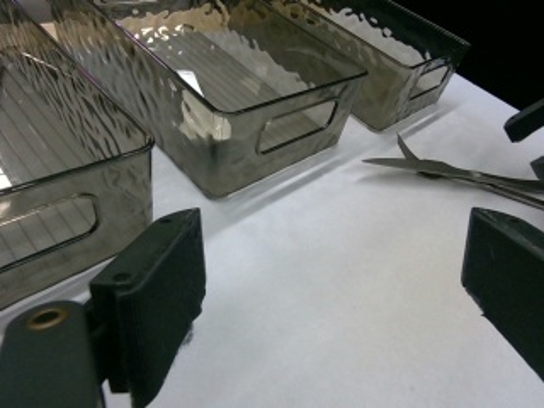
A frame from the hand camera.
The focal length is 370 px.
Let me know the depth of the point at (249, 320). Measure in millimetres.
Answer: ~217 millimetres
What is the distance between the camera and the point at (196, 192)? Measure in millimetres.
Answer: ~278 millimetres
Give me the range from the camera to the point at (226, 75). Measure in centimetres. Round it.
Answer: ~40 centimetres
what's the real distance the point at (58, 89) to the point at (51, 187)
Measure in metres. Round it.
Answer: ~0.14 metres
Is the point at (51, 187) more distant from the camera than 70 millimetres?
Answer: Yes
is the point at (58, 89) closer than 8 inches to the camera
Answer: No
